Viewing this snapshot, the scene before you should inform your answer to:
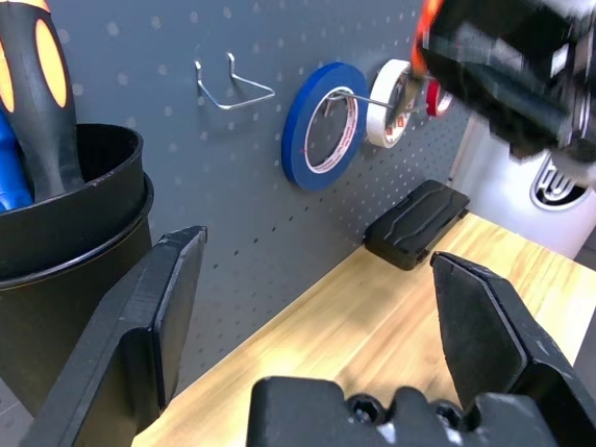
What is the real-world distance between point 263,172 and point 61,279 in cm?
22.2

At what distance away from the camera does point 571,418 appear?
7.0 centimetres

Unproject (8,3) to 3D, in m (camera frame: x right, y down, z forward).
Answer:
(-0.108, -0.082, 0.153)

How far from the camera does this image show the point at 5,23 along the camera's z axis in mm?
153

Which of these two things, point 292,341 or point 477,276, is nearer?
point 477,276

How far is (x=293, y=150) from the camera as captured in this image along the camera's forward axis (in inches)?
13.31

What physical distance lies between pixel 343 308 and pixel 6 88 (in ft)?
1.32

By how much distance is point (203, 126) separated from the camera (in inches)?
10.82

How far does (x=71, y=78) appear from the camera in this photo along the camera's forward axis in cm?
20.3

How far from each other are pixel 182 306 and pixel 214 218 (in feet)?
0.71

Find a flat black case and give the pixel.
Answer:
[417,220]

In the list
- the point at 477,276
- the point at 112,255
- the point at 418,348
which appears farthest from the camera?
the point at 418,348

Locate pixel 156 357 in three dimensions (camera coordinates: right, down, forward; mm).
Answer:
(-29, 28, 84)

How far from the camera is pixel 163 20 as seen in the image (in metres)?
0.23

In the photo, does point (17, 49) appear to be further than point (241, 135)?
No

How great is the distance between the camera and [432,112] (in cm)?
54.0

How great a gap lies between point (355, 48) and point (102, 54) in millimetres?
232

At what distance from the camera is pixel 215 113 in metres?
0.28
